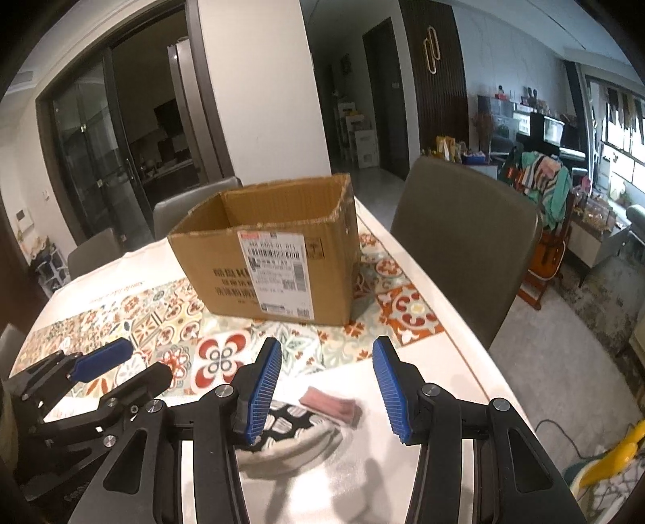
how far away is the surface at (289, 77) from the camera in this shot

roughly 41.9 inches

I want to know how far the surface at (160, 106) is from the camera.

roughly 90.6 inches

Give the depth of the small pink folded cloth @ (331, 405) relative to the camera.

roughly 8.1 inches

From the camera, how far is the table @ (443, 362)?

roughly 9.7 inches

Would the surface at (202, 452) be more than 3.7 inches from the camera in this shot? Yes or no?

no

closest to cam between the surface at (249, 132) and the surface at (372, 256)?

the surface at (372, 256)

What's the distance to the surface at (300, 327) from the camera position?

roughly 12.8 inches

